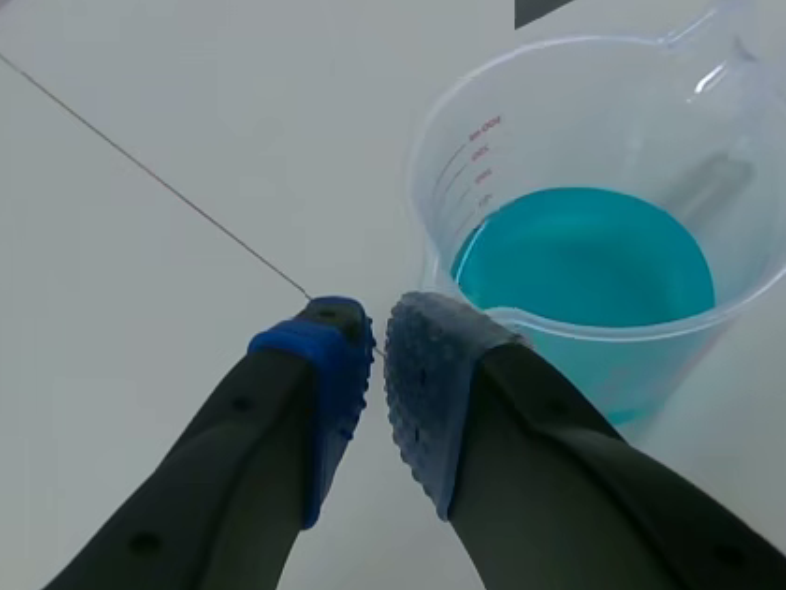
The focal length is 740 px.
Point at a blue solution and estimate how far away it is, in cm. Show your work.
Position in the image: (569, 255)
Endpoints: (463, 247), (705, 265)
Apparent size = √((705 − 463)² + (265 − 247)²) = 243 px
Actual size ≈ 7.4 cm
Depth = focal length × actual size / apparent size = 740 × 7.4 / 243 = 22.5 cm
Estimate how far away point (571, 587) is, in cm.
7.8
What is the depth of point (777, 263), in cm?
23.9
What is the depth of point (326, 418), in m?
0.11
